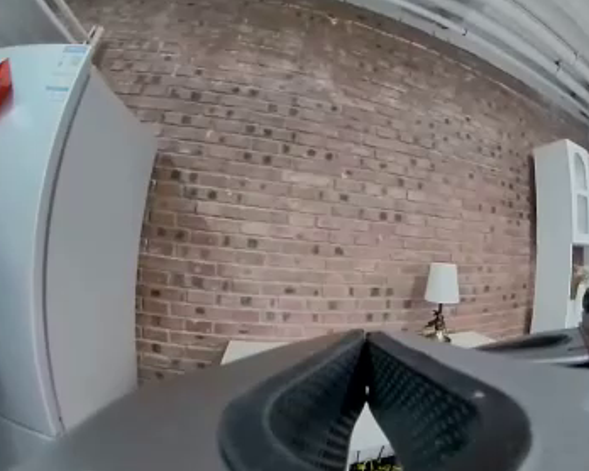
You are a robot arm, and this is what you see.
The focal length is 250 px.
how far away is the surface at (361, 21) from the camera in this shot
115.6 centimetres
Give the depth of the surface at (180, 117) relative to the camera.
106.9 centimetres
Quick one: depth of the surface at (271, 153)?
110.5 centimetres
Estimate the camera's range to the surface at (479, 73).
123.4 centimetres
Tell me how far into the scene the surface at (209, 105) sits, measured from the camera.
108.2 centimetres
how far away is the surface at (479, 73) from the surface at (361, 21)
91.2 centimetres
